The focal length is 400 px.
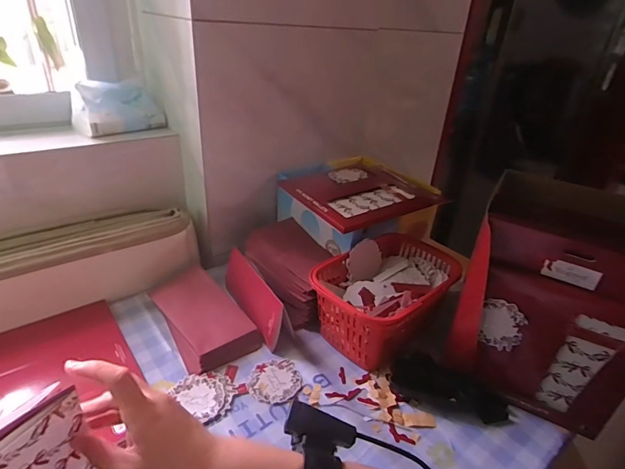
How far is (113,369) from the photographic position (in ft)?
1.016

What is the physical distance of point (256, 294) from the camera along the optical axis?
23.61 inches

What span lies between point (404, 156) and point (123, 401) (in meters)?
1.140

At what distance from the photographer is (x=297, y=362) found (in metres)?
0.559

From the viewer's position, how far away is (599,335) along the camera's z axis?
0.418 meters

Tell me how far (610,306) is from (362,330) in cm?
27.9

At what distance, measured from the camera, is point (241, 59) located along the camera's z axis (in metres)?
0.648

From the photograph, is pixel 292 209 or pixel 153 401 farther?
pixel 292 209

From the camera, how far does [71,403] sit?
1.005ft

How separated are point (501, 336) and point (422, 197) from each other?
0.260 m

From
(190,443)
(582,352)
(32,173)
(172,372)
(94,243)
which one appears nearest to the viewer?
(190,443)

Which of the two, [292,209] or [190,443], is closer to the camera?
[190,443]

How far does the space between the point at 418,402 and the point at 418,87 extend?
0.946 m

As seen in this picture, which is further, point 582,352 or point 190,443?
point 582,352

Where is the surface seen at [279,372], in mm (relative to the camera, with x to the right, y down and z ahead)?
(-45, 188, 542)

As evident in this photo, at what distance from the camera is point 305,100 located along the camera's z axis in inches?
29.54

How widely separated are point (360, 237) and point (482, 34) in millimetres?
1224

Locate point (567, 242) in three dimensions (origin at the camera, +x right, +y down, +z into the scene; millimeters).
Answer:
(279, 9, 423)

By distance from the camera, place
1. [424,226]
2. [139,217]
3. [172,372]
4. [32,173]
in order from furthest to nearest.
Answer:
[32,173]
[424,226]
[139,217]
[172,372]

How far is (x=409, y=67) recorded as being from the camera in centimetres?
114.9

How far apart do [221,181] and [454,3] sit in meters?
0.802

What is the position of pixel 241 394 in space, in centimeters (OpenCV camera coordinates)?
(-9.1, 20.5, 51.0)

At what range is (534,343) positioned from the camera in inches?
20.50
